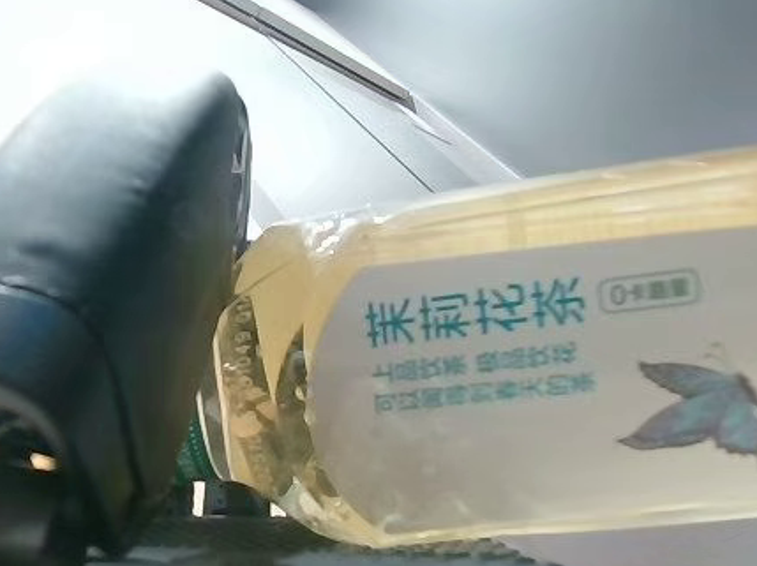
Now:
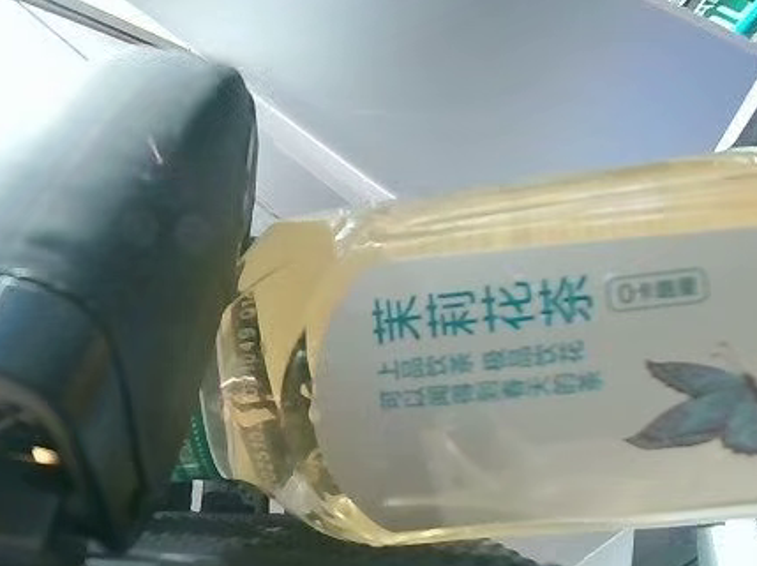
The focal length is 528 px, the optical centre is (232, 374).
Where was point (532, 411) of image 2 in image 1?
moved
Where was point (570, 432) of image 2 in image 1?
moved
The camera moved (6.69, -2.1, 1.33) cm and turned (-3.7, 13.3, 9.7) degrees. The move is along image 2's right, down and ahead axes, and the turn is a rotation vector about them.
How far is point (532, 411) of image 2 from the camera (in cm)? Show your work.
In image 1: it moved, so can't triangulate
Depth by eye ≈ 7.9 cm
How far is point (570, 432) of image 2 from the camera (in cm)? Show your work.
In image 1: it moved, so can't triangulate
Depth by eye ≈ 8.0 cm
